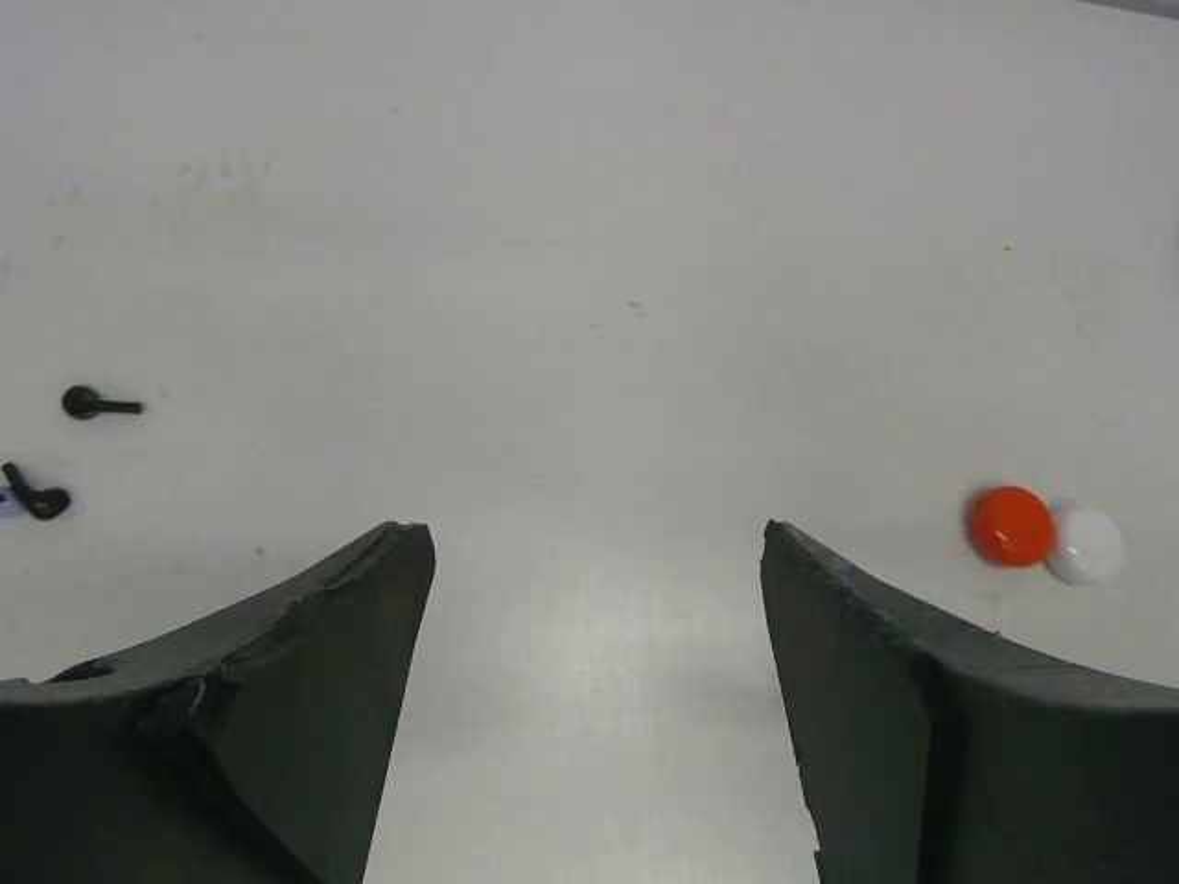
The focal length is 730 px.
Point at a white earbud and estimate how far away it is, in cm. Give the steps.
Location: (1087, 547)
Edge pixels: (1083, 585), (1091, 508)
Size in pixels = √((1091 - 1083)² + (585 - 508)²) = 77 px
Physical size ≈ 4.7 cm
Distance from the camera = focal length · physical size / size in pixels = 730 · 4.7 / 77 = 44.6 cm
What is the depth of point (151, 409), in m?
0.343
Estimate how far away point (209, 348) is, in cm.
35.5
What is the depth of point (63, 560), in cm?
32.0
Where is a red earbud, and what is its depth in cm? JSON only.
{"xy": [1012, 525], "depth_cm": 41.6}
